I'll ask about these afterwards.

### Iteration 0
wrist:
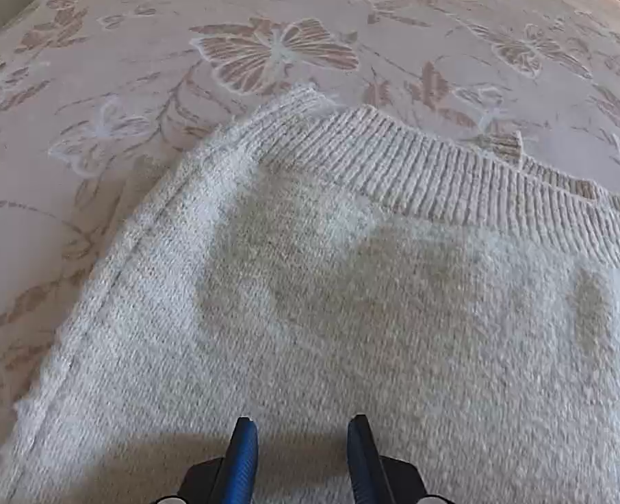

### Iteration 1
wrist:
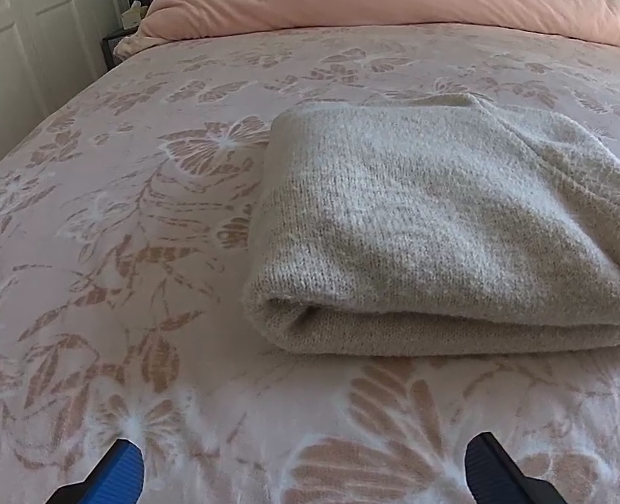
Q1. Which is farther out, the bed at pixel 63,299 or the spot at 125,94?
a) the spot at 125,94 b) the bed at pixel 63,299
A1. a

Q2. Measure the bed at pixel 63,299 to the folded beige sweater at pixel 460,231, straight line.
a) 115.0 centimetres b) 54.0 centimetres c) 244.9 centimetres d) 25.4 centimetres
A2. d

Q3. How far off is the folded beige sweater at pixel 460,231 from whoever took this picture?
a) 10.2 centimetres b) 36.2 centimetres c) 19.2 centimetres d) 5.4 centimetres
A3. c

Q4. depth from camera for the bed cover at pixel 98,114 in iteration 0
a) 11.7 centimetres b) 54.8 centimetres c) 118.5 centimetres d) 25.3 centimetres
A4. d

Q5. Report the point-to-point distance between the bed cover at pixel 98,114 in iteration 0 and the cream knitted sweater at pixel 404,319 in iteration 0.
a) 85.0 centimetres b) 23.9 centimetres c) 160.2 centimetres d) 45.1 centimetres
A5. b

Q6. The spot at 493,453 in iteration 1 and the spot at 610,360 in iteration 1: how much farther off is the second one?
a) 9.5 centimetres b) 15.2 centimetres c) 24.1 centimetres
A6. a

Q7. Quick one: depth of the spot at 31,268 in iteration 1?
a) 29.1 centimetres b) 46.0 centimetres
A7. a

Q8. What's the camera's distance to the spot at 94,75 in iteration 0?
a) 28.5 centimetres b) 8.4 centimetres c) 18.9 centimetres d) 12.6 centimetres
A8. a

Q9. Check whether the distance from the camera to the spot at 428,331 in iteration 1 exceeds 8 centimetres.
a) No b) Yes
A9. b

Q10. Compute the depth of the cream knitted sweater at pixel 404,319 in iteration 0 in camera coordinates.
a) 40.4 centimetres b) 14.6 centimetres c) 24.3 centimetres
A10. b

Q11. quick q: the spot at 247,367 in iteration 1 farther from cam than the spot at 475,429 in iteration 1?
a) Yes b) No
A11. a

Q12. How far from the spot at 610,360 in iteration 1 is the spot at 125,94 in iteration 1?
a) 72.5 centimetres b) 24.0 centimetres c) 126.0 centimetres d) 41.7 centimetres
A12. a

